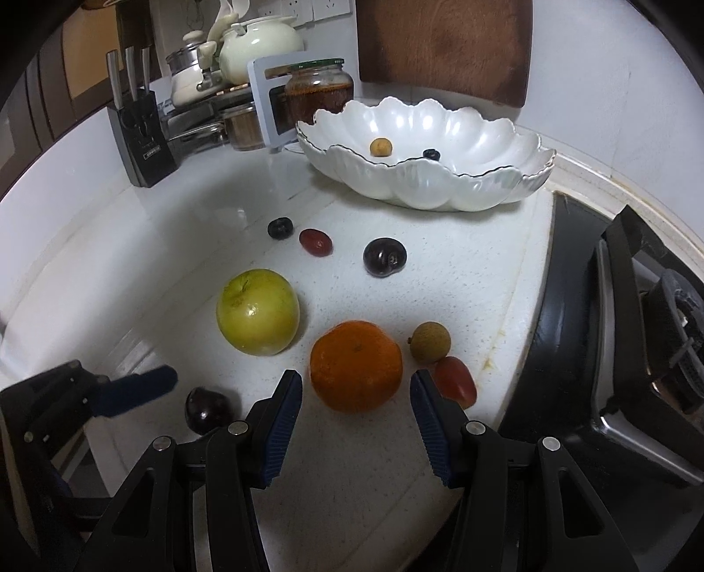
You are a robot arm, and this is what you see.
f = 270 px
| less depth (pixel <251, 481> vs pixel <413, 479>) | Pixel <251, 481>. |
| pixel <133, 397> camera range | 10.5 centimeters. |
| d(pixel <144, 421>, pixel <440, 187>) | 26.3 centimeters. |
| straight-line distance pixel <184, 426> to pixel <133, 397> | 3.7 centimeters. |
